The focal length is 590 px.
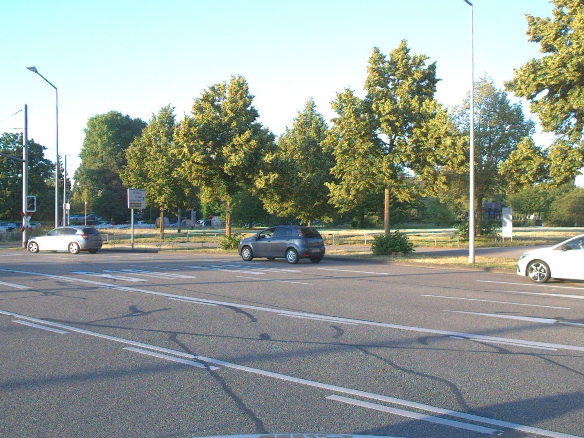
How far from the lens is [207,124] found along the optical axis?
1260 inches

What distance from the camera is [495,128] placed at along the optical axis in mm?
33499

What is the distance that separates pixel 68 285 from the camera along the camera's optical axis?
46.0ft

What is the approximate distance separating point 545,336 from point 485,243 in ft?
81.4

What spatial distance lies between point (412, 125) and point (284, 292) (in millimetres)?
15233

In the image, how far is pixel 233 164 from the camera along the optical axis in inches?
1231

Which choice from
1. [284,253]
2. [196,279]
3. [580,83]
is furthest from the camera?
[284,253]

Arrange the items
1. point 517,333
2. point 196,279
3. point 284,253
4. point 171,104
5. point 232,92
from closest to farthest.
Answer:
point 517,333, point 196,279, point 284,253, point 232,92, point 171,104

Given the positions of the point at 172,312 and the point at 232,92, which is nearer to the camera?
the point at 172,312

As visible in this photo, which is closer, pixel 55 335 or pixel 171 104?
pixel 55 335

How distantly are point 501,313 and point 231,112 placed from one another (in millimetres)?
24006

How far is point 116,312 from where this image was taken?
9.89 m

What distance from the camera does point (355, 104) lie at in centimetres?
2562

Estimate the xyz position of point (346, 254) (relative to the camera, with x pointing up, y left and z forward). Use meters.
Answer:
(-1.58, -2.53, 27.26)

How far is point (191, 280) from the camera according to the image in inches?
618

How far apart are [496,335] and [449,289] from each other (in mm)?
6139

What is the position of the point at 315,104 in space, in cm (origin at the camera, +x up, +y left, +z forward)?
(747, -164, 4044)

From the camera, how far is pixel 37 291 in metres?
12.8

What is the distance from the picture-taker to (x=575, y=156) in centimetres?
2065

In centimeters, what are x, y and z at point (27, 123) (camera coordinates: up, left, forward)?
(572, 1670, 3666)

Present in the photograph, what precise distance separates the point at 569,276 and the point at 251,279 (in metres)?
8.71

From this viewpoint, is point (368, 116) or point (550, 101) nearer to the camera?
point (550, 101)

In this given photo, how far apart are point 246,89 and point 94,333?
26.6 meters
